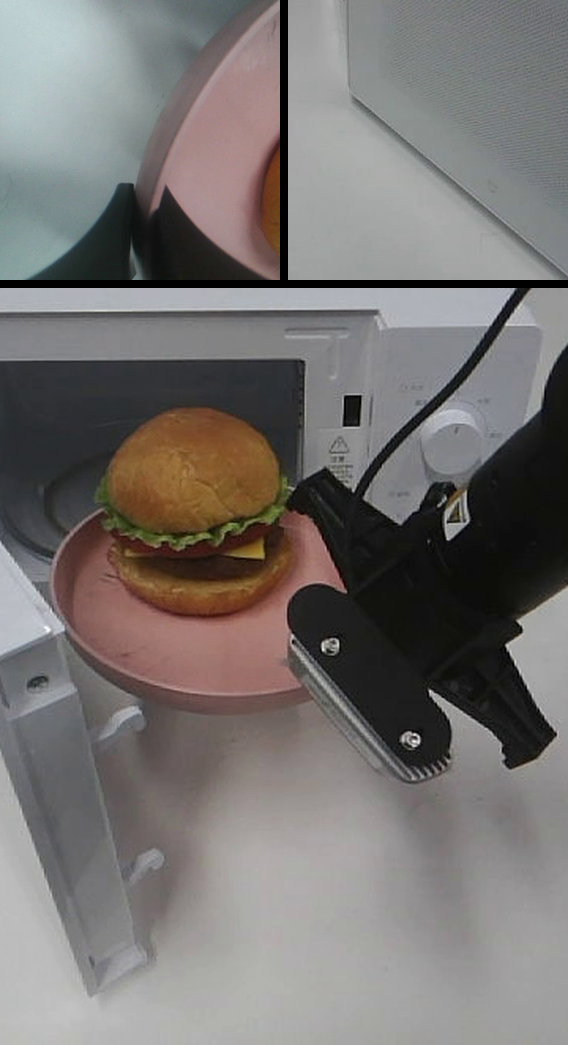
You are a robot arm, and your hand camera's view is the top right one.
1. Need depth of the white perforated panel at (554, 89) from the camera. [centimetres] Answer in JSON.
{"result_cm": 39.1}
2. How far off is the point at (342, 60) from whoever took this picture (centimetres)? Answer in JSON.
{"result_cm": 60.7}
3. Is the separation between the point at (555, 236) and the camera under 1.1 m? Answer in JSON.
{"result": true}
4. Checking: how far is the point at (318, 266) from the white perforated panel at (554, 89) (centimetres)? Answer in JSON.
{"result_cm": 17.0}
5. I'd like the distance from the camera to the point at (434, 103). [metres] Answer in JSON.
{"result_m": 0.496}
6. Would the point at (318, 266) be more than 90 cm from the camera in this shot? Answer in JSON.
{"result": false}
